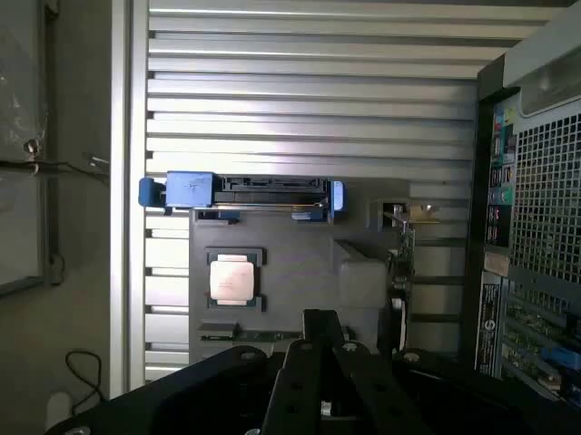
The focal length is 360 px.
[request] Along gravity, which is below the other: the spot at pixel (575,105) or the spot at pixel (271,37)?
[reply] the spot at pixel (271,37)
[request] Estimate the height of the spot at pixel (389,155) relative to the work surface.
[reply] 0.0 cm
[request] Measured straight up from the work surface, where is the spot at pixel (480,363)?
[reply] 1.9 cm
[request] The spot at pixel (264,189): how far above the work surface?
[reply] 15.8 cm
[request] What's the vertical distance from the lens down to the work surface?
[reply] 36.3 cm
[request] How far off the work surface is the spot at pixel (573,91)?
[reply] 11.2 cm
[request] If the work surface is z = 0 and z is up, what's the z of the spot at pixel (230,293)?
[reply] 2.4 cm
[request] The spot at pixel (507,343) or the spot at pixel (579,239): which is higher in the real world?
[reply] the spot at pixel (579,239)
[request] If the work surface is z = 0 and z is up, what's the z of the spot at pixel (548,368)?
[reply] 9.0 cm
